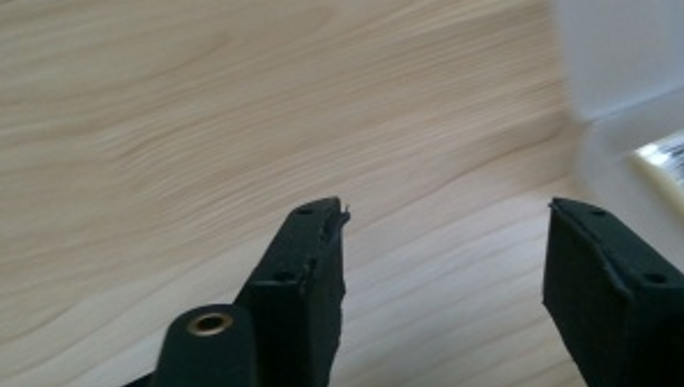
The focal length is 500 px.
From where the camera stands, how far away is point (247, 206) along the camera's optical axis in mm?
159

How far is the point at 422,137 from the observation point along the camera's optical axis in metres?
0.170

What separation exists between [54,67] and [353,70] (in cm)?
11.4

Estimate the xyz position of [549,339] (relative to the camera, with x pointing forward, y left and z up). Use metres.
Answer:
(0.126, -0.055, -0.039)

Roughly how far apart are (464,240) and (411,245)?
0.052 ft

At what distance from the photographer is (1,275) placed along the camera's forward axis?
0.152 meters

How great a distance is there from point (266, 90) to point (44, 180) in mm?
77

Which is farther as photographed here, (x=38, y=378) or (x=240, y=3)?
(x=240, y=3)

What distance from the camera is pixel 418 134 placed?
0.561 ft

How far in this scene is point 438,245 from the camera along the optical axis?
14.5 centimetres

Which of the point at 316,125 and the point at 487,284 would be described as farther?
the point at 316,125

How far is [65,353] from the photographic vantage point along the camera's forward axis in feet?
0.447

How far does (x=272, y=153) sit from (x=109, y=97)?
2.67 inches

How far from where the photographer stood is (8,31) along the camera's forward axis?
8.61 inches

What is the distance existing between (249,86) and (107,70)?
5.6 centimetres

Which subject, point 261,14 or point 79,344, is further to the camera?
point 261,14

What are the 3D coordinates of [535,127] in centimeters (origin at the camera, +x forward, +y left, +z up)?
(16.9, -6.8, 2.3)

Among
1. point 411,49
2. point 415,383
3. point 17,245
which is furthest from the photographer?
point 411,49

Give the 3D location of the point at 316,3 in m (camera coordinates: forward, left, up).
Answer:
(0.218, 0.010, 0.081)

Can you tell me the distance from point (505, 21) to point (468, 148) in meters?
0.072

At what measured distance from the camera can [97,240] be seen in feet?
0.512

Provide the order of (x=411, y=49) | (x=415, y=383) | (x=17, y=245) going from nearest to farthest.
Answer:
(x=415, y=383) < (x=17, y=245) < (x=411, y=49)

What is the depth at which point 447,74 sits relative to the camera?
0.188 metres
